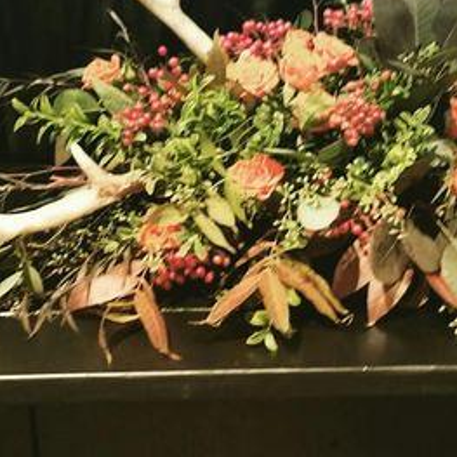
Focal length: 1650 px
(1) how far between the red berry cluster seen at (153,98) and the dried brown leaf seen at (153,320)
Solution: about 0.21 metres
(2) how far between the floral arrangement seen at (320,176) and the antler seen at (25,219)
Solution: about 0.27 metres
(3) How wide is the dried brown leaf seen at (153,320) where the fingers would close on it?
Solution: about 0.02 metres
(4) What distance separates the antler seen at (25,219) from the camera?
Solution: about 1.51 metres
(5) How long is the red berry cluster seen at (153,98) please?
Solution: about 0.09 metres
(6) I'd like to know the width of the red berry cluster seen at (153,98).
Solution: about 0.05 metres
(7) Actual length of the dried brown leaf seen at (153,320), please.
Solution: about 0.07 metres
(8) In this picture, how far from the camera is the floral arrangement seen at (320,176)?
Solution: about 1.49 metres
